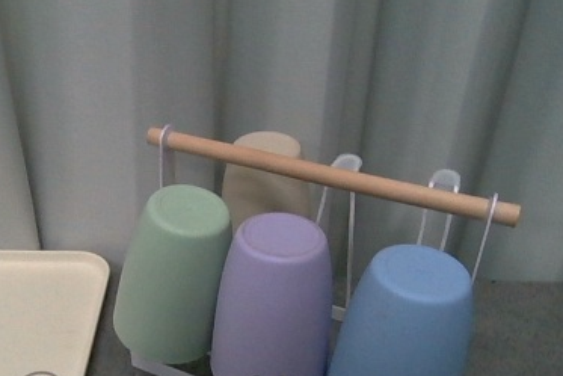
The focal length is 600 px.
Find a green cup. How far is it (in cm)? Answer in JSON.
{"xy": [165, 307], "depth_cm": 38.6}
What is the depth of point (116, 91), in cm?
49.8
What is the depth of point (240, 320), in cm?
35.7
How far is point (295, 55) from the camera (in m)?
0.490
